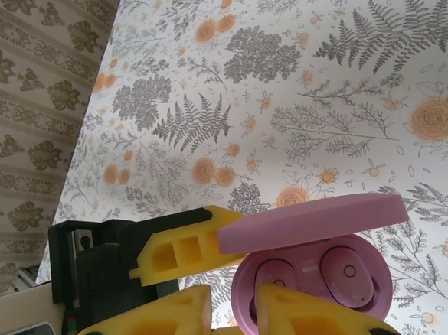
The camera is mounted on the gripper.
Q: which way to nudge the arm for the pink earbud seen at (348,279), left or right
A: right
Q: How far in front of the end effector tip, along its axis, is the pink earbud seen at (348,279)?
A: approximately 1.0 centimeters
